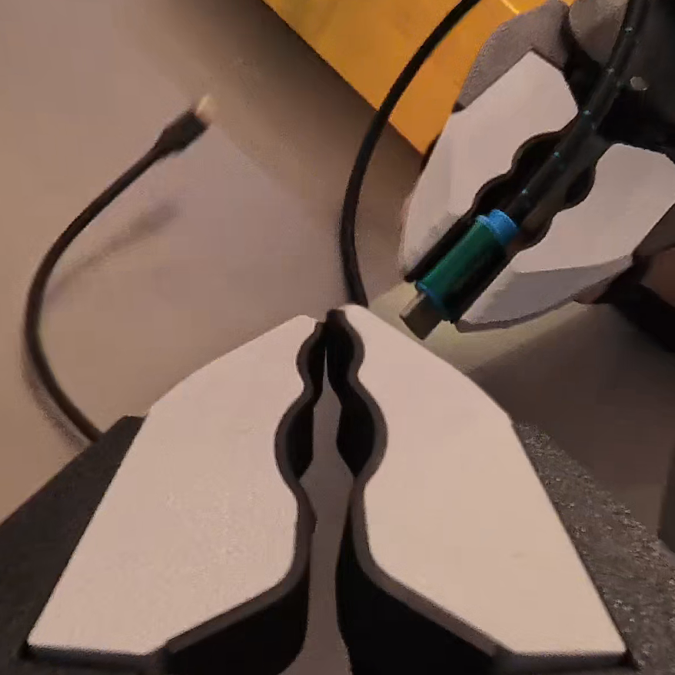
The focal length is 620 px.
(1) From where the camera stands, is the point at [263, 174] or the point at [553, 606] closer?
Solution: the point at [553, 606]
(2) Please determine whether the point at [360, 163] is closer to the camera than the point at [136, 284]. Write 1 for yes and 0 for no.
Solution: 0
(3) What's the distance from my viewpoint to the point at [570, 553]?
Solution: roughly 7.4 centimetres
